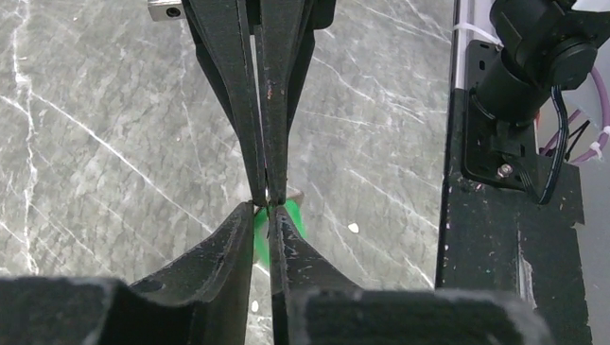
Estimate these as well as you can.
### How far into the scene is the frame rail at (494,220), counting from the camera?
Seen from the camera, the frame rail at (494,220) lies at a depth of 374 millimetres.

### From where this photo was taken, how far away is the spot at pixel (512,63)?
The spot at pixel (512,63) is at a depth of 379 millimetres.

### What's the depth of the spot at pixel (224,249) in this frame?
The spot at pixel (224,249) sits 98 millimetres from the camera.

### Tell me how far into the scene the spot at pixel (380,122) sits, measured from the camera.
The image puts the spot at pixel (380,122) at a depth of 422 millimetres.

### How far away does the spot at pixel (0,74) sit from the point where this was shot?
In this image, the depth of the spot at pixel (0,74) is roughly 395 millimetres.

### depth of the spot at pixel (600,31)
In camera coordinates, the spot at pixel (600,31) has a depth of 323 millimetres.

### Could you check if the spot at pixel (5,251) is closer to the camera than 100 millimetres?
no

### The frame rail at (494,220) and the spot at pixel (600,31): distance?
The real-world distance between the frame rail at (494,220) and the spot at pixel (600,31) is approximately 169 millimetres.

